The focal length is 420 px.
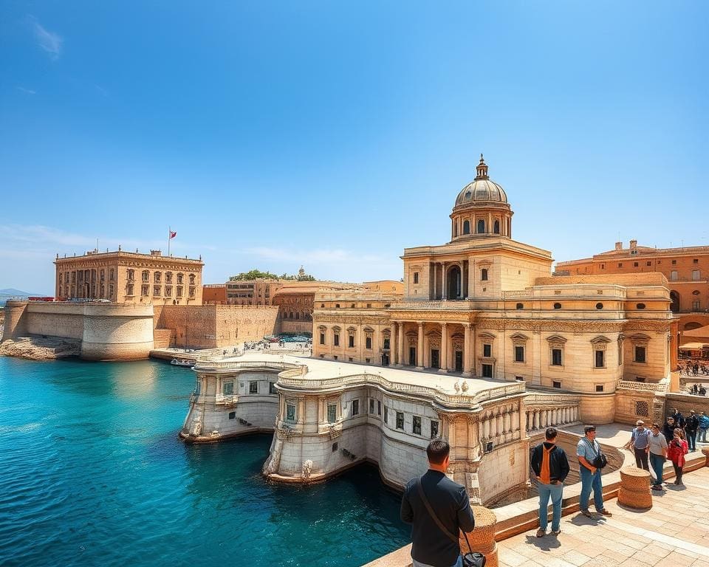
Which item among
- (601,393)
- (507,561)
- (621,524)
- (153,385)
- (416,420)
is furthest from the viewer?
(153,385)

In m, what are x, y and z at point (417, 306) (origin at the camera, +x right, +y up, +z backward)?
(6.22, -2.29, -41.62)

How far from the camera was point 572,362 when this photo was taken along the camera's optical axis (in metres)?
33.7

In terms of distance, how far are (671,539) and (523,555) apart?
12.9ft

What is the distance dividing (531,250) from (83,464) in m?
43.4

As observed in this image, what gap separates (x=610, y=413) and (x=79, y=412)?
49.4m

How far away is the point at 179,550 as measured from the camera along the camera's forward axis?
21297 millimetres

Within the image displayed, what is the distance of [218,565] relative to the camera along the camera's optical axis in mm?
20250

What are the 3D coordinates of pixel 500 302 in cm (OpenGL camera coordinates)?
(1336, -172, -3869)

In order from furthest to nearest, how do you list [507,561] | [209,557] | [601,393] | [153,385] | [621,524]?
[153,385] > [601,393] > [209,557] > [621,524] > [507,561]

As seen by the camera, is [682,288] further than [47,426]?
Yes

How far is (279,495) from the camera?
27000 millimetres

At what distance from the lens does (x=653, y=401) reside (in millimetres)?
30859

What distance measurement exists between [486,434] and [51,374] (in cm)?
6477

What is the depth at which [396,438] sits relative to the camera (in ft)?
90.8

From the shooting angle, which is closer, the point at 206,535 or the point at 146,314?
the point at 206,535

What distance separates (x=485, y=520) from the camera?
746 centimetres

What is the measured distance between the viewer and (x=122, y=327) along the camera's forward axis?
75562 millimetres

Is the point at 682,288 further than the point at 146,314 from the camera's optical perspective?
No

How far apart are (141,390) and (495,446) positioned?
4502cm

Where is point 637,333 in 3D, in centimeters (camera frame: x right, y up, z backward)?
(2343, -412, -3494)

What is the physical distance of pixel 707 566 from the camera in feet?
28.5

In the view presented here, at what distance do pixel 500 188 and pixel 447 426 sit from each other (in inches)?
1307
